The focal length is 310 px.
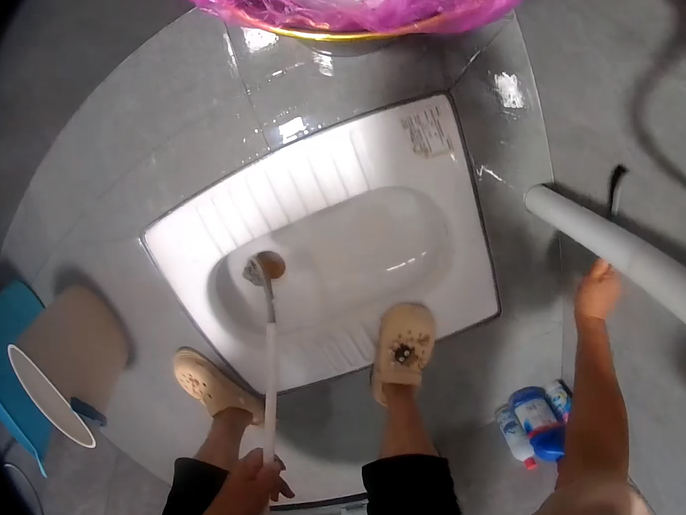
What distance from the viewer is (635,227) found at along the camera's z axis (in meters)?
0.246

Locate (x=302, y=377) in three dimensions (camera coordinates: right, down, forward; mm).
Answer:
(-97, 254, 624)

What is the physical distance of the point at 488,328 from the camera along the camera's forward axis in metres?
0.566

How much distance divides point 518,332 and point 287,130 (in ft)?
1.932

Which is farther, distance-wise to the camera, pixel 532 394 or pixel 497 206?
pixel 532 394

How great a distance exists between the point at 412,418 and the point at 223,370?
392 millimetres

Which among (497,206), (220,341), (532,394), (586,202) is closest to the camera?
(586,202)

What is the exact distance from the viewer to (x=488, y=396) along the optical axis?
0.654 metres

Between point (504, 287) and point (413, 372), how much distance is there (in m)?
0.234

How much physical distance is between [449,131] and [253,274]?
364 millimetres

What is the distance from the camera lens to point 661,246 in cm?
20.2

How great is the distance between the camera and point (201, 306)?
0.529m

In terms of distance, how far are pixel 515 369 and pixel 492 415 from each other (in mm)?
190

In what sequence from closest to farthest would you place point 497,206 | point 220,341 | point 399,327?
point 497,206 < point 399,327 < point 220,341

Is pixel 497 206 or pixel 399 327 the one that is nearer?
pixel 497 206

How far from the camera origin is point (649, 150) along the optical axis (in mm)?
185

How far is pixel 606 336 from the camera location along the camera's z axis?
0.285 m

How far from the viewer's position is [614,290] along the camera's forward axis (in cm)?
30.7

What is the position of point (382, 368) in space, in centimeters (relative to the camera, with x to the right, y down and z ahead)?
(6.5, 20.3, 53.3)

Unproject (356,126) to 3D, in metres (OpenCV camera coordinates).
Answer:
(0.012, -0.182, 0.403)

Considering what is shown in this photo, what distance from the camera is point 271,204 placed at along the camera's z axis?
1.506ft

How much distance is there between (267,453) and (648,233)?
1.774 ft
